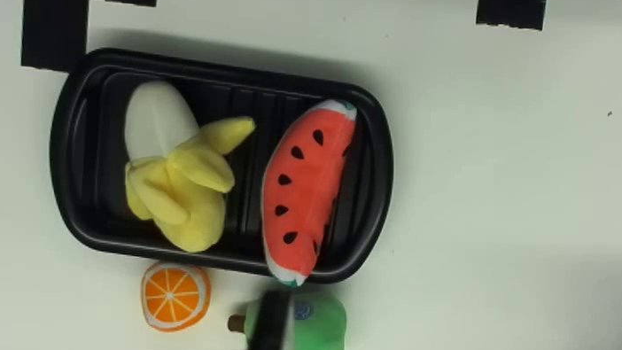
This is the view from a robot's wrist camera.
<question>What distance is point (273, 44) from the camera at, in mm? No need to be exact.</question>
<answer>507 mm</answer>
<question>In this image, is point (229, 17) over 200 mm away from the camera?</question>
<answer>Yes</answer>
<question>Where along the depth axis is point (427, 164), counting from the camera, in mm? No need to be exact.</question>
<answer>510 mm</answer>
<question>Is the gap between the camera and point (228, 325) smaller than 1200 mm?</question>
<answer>Yes</answer>
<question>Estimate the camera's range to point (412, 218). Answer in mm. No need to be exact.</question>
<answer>516 mm</answer>
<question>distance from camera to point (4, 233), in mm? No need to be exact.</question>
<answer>543 mm</answer>
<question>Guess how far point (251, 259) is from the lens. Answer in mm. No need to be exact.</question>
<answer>504 mm</answer>
